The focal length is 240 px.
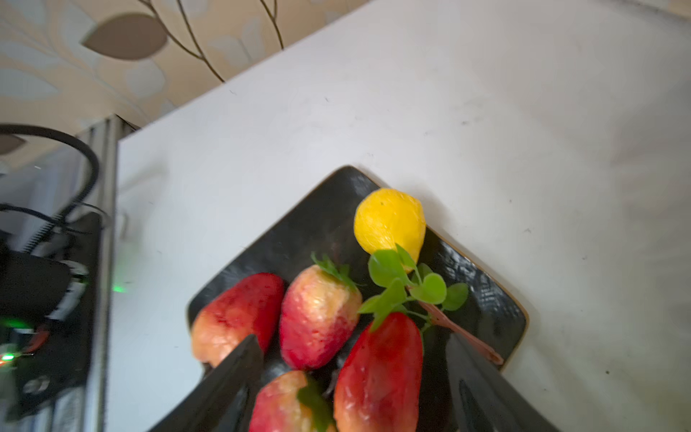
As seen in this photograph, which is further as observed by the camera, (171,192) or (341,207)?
(171,192)

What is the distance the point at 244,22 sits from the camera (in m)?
0.427

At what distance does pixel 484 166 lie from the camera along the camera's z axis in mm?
241

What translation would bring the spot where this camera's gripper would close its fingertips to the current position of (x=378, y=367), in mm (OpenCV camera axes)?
(16, 34, 43)

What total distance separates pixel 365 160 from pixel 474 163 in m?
0.113

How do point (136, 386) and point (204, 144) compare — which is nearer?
point (136, 386)

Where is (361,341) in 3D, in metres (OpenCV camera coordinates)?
(0.005, 0.078, 0.154)

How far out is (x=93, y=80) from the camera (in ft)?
1.280

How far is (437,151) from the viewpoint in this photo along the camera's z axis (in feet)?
0.857

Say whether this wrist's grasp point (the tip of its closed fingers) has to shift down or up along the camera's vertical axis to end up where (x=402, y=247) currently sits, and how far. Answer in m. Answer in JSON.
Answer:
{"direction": "up", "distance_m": 0.027}

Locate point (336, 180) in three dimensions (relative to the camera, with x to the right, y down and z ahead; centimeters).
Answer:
(-1.7, -2.8, 24.7)

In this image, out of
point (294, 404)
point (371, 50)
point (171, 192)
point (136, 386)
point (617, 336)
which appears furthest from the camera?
point (371, 50)

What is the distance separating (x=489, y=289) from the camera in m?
0.173

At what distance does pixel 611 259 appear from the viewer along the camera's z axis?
18.4 cm

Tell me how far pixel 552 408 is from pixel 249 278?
0.231m

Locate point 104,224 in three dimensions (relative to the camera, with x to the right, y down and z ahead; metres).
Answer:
(-0.319, 0.018, 0.309)

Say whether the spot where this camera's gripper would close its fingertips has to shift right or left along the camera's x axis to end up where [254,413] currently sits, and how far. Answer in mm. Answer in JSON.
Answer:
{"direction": "left", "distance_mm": 57}

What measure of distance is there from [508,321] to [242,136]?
1.169ft

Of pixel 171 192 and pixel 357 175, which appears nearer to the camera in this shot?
pixel 357 175

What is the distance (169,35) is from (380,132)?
1.291ft

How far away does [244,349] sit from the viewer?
3.21 inches

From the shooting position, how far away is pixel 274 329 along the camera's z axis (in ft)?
0.627

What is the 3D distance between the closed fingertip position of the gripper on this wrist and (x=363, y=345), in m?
0.063

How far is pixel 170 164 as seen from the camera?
1.136 feet

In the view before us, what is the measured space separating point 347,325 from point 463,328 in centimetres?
8.1

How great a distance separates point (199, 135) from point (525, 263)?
0.429 m

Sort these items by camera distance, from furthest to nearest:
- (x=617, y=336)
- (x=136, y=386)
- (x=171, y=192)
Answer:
(x=171, y=192) → (x=136, y=386) → (x=617, y=336)
